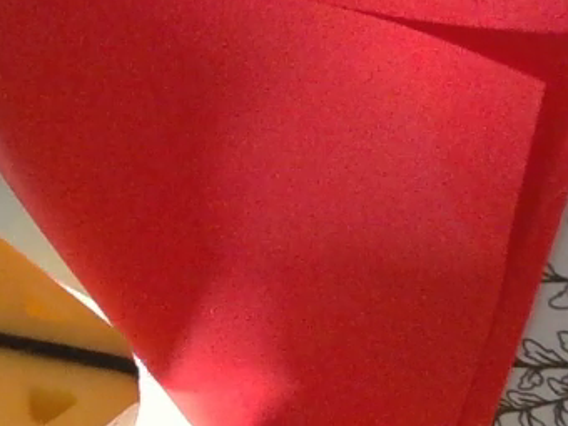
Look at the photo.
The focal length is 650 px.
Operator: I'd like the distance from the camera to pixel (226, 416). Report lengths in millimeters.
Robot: approx. 89 millimeters
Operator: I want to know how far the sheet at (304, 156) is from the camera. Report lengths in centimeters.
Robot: approx. 6.7 centimeters
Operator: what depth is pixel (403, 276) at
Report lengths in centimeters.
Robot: approx. 6.8 centimeters
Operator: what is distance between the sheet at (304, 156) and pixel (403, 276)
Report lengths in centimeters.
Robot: approx. 1.6 centimeters
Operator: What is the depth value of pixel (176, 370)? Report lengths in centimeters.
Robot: approx. 8.9 centimeters
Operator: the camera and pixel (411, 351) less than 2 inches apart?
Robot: no
